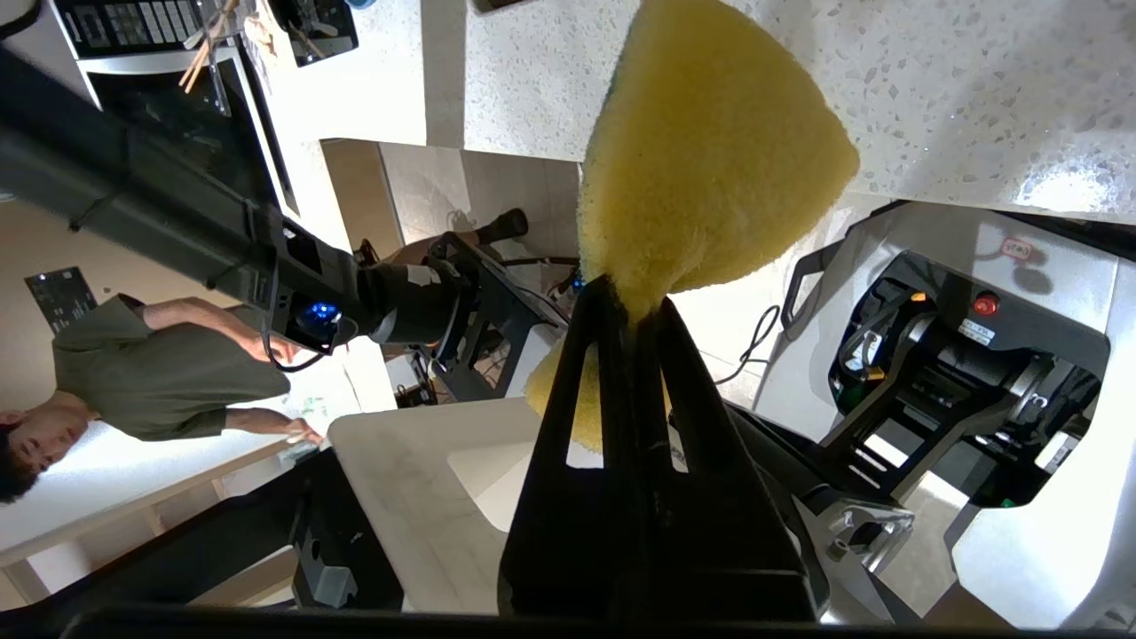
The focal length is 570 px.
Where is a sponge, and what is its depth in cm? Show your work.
Pixel: (723, 162)
Opposite edges: (581, 257), (789, 54)
Apparent size = √((789 - 581)² + (257 - 54)²) = 291 px
Physical size ≈ 6.0 cm
Distance = focal length · physical size / apparent size = 570 · 6.0 / 291 = 11.8 cm
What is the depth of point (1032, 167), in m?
0.17
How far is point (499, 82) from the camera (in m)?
0.43
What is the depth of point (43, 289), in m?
2.65
